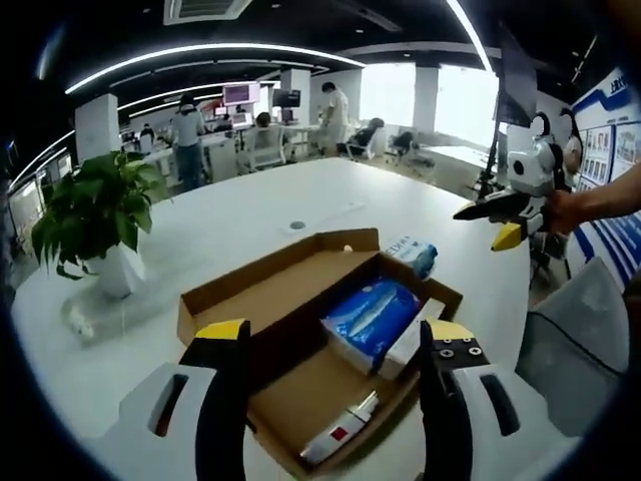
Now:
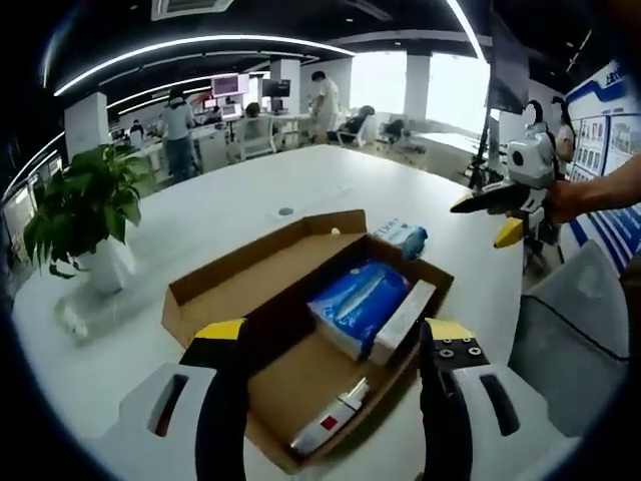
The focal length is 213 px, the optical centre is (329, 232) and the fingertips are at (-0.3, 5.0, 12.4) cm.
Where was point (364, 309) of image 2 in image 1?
[376, 326]
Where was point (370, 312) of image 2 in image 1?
[381, 329]
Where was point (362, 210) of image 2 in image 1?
[375, 229]
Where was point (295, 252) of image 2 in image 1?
[308, 267]
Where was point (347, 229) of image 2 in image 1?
[359, 247]
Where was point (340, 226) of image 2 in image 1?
[352, 244]
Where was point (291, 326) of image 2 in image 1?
[304, 340]
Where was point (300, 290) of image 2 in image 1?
[314, 306]
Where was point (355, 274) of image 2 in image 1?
[367, 291]
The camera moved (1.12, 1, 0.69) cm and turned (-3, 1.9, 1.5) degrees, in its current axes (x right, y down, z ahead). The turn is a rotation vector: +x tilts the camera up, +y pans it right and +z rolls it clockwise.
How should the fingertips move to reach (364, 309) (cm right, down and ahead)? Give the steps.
Match in image 1: (376, 326)
Lens distortion: small
Without the rotation = (376, 326) rotated by (3, -1.9, -1.5) degrees = (370, 311)
Shift in x = 370 - 364 = 6 px, too small to triangulate
Estimated depth ~ 24.6 cm
Right of the camera ~ 4.3 cm
Down from the camera ~ 9.3 cm
Offset = (right, down, depth) - fingertips = (4.3, 9.3, 24.6) - (-0.3, 5.0, 12.4) = (4.6, 4.3, 12.2) cm
Between the fingers? no
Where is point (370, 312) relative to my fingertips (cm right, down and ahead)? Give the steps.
Match in image 1: (381, 329)
Lens distortion: small
Without the rotation = (381, 329) rotated by (3, -1.9, -1.5) degrees = (375, 314)
Shift in x = 375 - 370 = 5 px, too small to triangulate
Estimated depth ~ 24.5 cm
Right of the camera ~ 5.0 cm
Down from the camera ~ 9.7 cm
Offset = (right, down, depth) - fingertips = (5.0, 9.7, 24.5) - (-0.3, 5.0, 12.4) = (5.3, 4.7, 12.1) cm
Between the fingers? no
